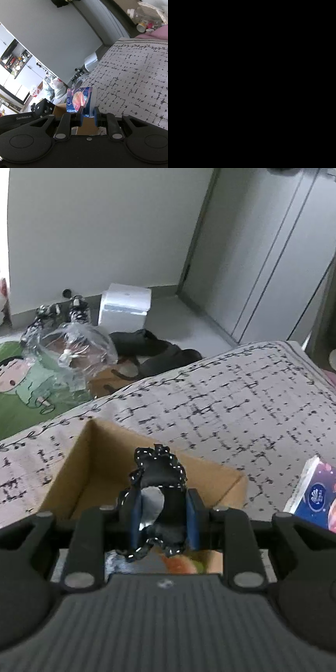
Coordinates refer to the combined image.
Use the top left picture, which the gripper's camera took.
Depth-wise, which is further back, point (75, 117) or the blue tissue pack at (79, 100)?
The blue tissue pack at (79, 100).
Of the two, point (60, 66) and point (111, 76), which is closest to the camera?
Point (111, 76).
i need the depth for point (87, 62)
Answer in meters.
About 1.316 m.
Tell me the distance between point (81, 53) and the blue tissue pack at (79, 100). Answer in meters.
About 1.359 m.
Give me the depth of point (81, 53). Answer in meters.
About 1.423 m.
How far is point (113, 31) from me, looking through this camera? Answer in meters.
About 1.127 m.
